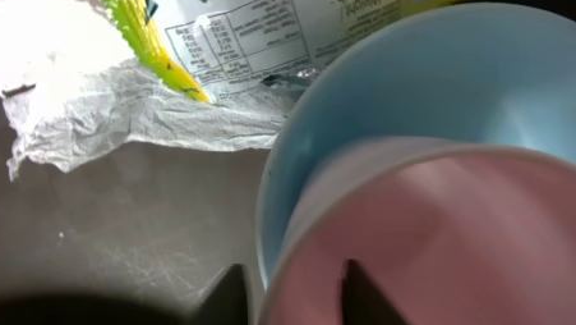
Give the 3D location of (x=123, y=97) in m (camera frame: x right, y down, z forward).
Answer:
(-0.056, -0.022, 0.139)

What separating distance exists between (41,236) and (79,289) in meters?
0.026

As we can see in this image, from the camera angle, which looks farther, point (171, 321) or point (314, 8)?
point (171, 321)

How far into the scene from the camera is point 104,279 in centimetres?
16.4

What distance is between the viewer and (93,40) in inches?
4.82

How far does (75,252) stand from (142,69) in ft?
0.261

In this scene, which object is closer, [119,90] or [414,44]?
[414,44]

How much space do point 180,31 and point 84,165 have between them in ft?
0.231

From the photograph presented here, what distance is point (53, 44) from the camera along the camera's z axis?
0.124 m

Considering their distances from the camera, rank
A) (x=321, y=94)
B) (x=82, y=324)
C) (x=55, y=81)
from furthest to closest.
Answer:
(x=82, y=324) → (x=55, y=81) → (x=321, y=94)

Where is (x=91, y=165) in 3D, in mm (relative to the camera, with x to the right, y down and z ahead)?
(-74, 1, 155)

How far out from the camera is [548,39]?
0.362 ft

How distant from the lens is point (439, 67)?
0.127 meters

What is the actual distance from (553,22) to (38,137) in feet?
0.527

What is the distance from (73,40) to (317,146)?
0.263 feet

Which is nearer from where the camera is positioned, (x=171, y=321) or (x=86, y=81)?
(x=86, y=81)

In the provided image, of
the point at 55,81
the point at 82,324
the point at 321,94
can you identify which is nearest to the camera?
the point at 321,94

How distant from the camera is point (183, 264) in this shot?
0.164m

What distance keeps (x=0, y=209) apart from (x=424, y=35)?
0.162 m

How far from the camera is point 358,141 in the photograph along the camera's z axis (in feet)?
0.443

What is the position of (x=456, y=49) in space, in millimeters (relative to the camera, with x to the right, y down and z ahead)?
(49, -33, 120)

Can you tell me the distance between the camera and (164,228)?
0.528ft

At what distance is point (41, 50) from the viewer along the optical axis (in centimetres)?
12.5
